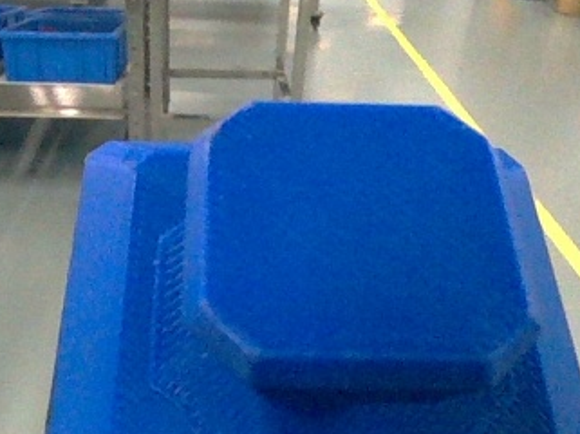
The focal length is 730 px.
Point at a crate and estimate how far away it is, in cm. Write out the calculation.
Position in the image: (64, 46)
Endpoints: (2, 45), (125, 45)
Apparent size = 125 - 2 = 123 px
Actual size ≈ 36.4 cm
Distance from the camera = focal length × actual size / apparent size = 730 × 36.4 / 123 = 216.0 cm
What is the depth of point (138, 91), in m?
2.354
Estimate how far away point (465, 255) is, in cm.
6.1
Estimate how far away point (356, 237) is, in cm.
6.1
